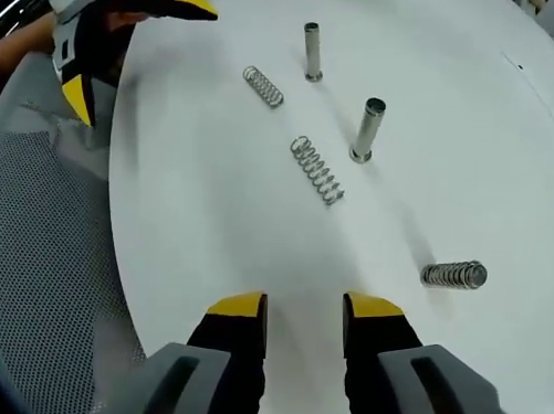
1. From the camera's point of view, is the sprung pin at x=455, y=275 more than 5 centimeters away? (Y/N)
Y
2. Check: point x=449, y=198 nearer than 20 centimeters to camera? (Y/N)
Y
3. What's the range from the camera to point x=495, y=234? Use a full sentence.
Point x=495, y=234 lies at roughly 12.7 centimeters from the camera.
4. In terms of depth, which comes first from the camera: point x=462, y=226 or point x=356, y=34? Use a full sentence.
In this photo, of point x=462, y=226 and point x=356, y=34, the one closer to the camera is point x=462, y=226.
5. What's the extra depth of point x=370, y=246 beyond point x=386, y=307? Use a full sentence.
Point x=370, y=246 is more remote from the camera than point x=386, y=307 by 6.3 centimeters.
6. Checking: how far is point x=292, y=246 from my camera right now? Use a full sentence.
The z-distance from the camera to point x=292, y=246 is 15.4 centimeters.
